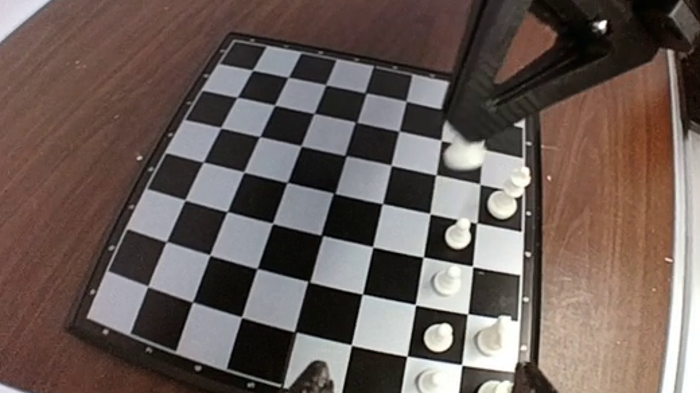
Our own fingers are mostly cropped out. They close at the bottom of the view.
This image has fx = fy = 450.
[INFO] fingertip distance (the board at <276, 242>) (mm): 192
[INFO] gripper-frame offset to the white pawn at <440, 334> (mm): 10 to the right; 102 down; 109 forward
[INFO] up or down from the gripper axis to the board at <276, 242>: down
